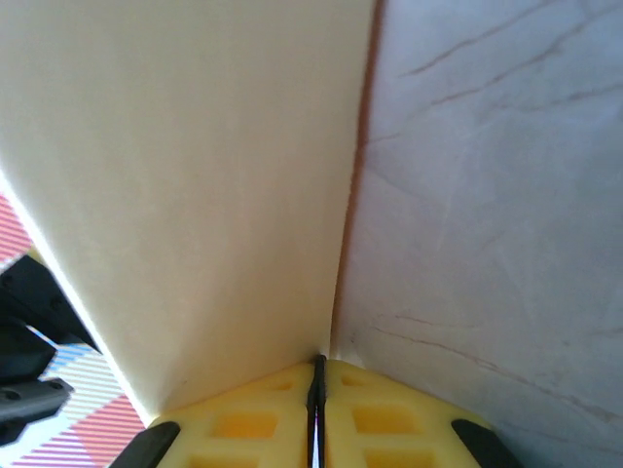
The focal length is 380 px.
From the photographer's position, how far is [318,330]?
0.078m

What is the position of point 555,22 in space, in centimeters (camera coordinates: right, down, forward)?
(2.0, -1.7, 3.1)

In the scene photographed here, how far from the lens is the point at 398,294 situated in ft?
0.211

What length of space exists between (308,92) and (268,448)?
5.0 centimetres

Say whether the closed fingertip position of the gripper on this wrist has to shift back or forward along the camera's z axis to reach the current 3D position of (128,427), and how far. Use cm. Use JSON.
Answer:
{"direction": "forward", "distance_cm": 51.1}

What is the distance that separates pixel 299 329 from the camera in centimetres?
7.5

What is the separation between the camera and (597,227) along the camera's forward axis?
36 millimetres

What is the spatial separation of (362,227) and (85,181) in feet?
0.132

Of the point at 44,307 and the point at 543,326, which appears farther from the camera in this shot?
the point at 44,307

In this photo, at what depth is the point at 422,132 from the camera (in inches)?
1.81

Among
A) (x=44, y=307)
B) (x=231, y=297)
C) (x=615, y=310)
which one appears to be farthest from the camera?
(x=44, y=307)

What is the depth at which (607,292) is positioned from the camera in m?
0.038

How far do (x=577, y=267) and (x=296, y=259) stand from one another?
38mm

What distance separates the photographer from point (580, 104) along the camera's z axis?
3.2 cm

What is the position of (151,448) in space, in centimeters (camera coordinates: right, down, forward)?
(-2.3, 3.1, 5.6)

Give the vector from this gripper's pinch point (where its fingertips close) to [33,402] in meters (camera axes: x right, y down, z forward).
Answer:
(-0.100, 0.025, 0.043)

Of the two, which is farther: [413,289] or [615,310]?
[413,289]

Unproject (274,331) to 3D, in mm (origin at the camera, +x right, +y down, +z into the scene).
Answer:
(-6, 18, 70)

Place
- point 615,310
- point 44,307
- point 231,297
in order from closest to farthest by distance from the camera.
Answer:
point 615,310
point 231,297
point 44,307

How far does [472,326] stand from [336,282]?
0.025m

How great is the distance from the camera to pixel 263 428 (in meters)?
0.064

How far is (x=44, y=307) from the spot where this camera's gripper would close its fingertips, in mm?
137

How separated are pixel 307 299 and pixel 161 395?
3.0 cm

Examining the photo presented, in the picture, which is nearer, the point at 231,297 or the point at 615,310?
the point at 615,310

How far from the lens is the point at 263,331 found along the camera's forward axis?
0.069m

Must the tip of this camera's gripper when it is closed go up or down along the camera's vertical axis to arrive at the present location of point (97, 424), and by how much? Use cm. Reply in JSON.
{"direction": "down", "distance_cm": 25.6}
